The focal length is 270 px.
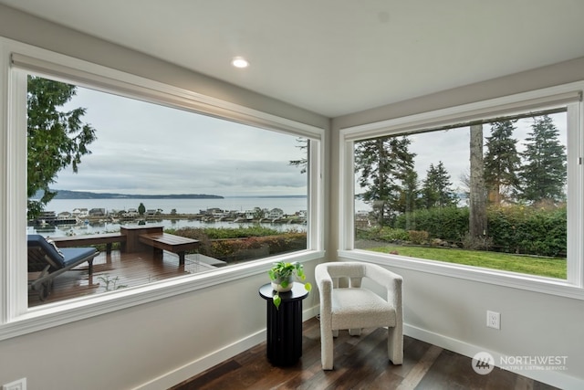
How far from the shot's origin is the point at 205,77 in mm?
2234

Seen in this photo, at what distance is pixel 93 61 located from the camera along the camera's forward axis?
1693 mm

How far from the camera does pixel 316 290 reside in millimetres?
3270

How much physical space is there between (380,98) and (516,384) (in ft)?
8.53

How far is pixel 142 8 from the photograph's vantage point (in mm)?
1429

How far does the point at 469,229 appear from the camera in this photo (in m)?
2.56

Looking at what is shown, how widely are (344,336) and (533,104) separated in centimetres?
256

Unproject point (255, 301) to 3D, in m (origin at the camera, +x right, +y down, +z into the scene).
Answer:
(-0.35, 1.01, 2.58)

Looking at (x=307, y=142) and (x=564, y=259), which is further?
(x=307, y=142)

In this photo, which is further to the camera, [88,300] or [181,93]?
[181,93]

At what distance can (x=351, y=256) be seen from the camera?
10.5 ft

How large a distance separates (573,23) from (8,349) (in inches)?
139

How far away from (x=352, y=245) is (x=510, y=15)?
250 centimetres

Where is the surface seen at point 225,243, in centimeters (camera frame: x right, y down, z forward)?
(-62, 45, 254)

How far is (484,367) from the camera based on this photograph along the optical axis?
2230 millimetres

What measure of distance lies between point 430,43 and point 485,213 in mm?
1603

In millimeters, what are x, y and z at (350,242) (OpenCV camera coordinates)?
(725, 584, 3359)

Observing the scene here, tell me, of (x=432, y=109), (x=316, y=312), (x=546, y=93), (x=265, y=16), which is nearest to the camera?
(x=265, y=16)

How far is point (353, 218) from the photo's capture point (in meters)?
3.38

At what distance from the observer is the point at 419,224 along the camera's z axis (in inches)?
113

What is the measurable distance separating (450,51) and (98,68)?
7.50 ft

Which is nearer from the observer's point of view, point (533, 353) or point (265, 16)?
point (265, 16)

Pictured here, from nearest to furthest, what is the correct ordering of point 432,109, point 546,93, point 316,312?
point 546,93 → point 432,109 → point 316,312
